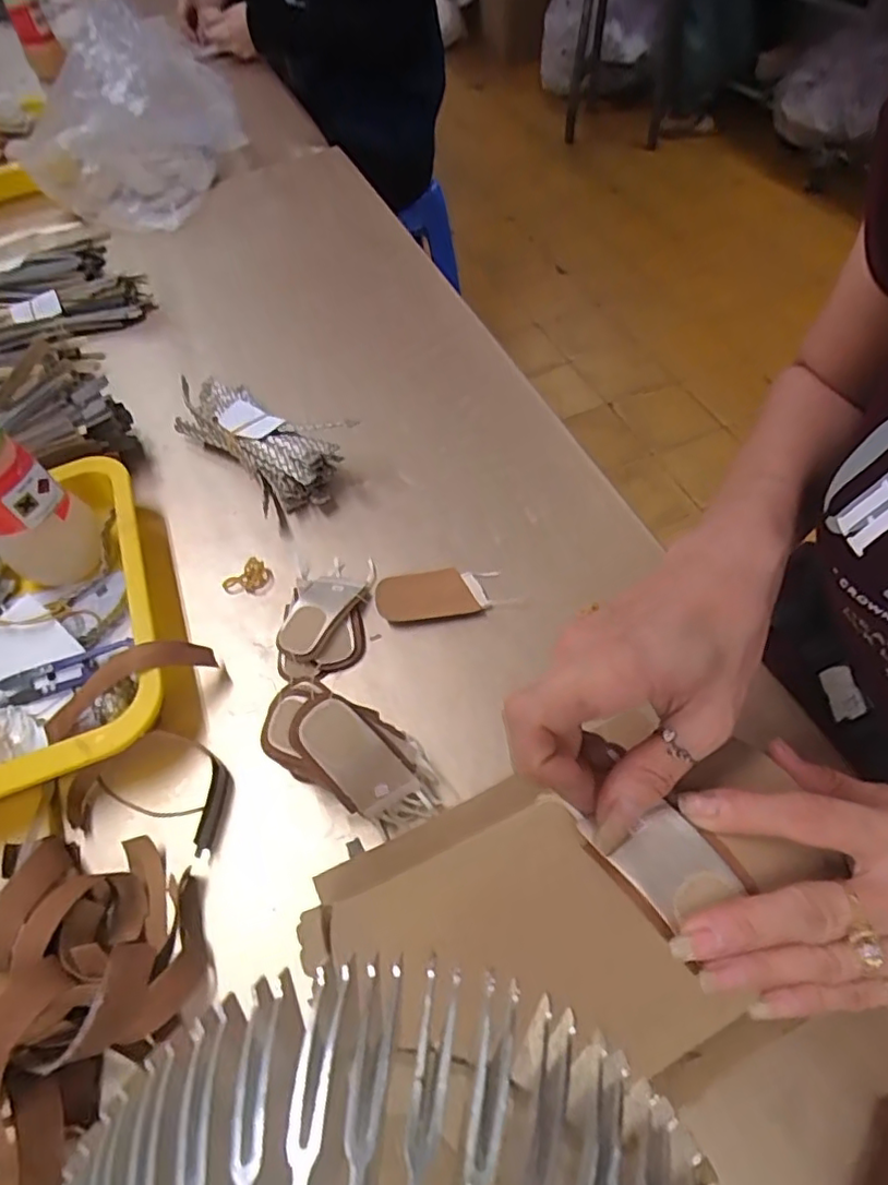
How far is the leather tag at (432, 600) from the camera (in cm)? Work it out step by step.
Endpoints: (375, 604), (484, 589)
Actual size ≈ 7.6 cm
Size in pixels = √((484 − 375)² + (604 − 589)²) = 110 px
Focal length ≈ 640 px
Distance = focal length × actual size ÷ size in pixels = 640 × 7.6 ÷ 110 = 44.2 cm
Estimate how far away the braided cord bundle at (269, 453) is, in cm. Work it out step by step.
Endpoints: (184, 376), (322, 506)
Actual size ≈ 15.5 cm
Size in pixels = √((322 − 184)² + (506 − 376)²) = 190 px
Distance = focal length × actual size ÷ size in pixels = 640 × 15.5 ÷ 190 = 52.2 cm
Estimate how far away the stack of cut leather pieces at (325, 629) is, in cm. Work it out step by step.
Endpoints: (336, 566), (336, 673)
Actual size ≈ 7.3 cm
Size in pixels = 673 − 566 = 107 px
Distance = focal length × actual size ÷ size in pixels = 640 × 7.3 ÷ 107 = 43.7 cm
